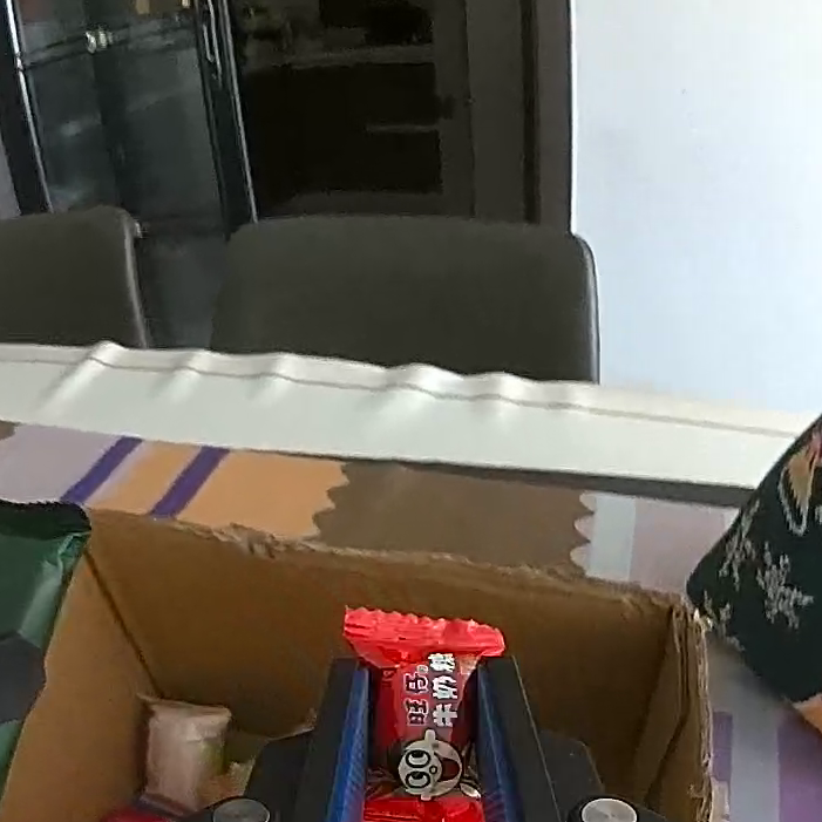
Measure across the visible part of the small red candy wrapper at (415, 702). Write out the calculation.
Physical span ≈ 3.0 cm
Endpoints: (405, 794), (426, 618)
Apparent span = √((426 - 405)² + (794 - 618)²) = 177 px
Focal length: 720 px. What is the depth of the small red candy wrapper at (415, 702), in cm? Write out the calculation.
Distance = focal length · physical span / apparent span = 720 · 3.0 / 177 = 12.2 cm
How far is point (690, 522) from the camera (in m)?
0.45
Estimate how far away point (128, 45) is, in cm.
135.5
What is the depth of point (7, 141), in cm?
155.1
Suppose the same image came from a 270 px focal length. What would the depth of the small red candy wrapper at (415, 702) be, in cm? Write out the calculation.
Distance = focal length · physical span / apparent span = 270 · 3.0 / 177 = 4.6 cm
